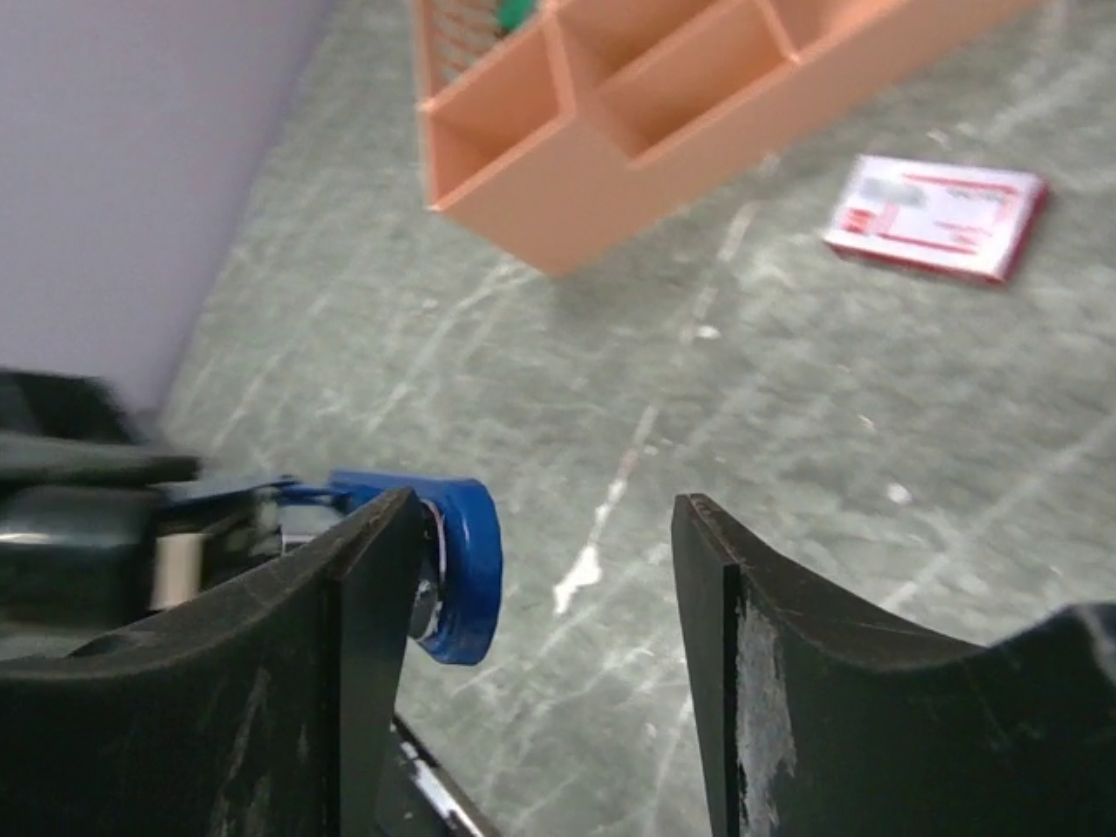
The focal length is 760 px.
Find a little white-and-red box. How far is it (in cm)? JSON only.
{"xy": [928, 217], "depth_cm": 28.6}
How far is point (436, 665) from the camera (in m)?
0.405
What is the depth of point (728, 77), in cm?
33.3
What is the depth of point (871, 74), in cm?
31.2
